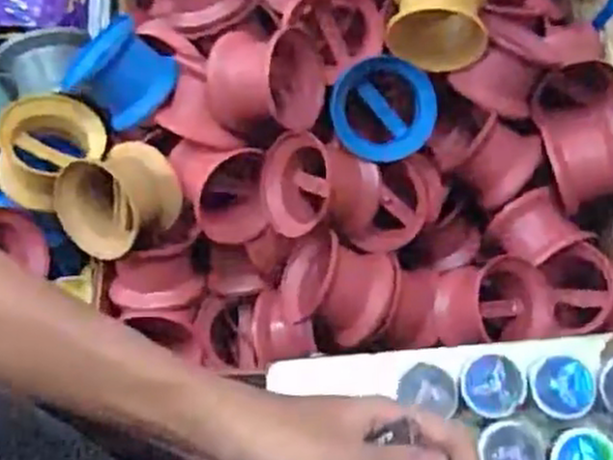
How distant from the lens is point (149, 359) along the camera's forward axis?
1.313 ft

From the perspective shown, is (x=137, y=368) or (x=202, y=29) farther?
(x=202, y=29)

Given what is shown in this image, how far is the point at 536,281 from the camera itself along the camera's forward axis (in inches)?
32.49

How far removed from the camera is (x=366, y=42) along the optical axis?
0.89 meters

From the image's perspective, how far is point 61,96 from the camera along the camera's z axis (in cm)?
89.4

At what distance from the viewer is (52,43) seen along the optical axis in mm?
903

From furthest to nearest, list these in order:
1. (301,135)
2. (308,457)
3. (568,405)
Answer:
(301,135) > (568,405) > (308,457)

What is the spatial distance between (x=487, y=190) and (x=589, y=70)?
0.586 ft

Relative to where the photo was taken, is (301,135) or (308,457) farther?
(301,135)

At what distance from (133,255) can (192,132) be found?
0.15m

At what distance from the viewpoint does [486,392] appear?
2.092ft

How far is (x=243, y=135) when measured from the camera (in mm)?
832

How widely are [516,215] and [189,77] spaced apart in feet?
1.29

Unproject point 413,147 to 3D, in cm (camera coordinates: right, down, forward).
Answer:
(11.4, -8.8, 81.0)

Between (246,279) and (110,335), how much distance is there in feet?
1.68

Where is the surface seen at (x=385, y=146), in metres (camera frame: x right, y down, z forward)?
(0.085, -0.090, 0.822)

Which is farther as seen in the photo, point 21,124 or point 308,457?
point 21,124

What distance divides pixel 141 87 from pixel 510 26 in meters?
0.43

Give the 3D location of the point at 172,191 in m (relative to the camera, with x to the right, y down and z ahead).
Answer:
(-0.145, -0.042, 0.859)

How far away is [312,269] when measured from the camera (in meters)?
0.87

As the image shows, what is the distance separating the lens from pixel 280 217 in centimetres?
84.1

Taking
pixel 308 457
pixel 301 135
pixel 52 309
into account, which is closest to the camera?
pixel 308 457

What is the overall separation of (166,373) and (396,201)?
0.50 m
